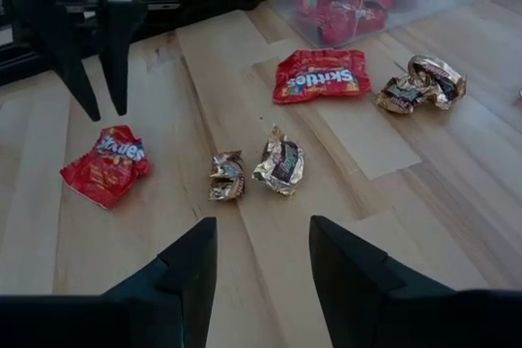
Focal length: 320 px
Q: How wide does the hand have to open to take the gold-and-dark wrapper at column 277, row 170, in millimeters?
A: 31 mm.
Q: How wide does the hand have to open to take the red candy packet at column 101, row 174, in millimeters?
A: 65 mm.
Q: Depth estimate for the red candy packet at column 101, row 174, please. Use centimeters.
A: 25.6 cm.
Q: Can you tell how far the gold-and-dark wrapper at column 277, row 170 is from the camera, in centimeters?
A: 21.8 cm.
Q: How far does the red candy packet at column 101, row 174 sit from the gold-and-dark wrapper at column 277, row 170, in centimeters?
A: 14.2 cm.
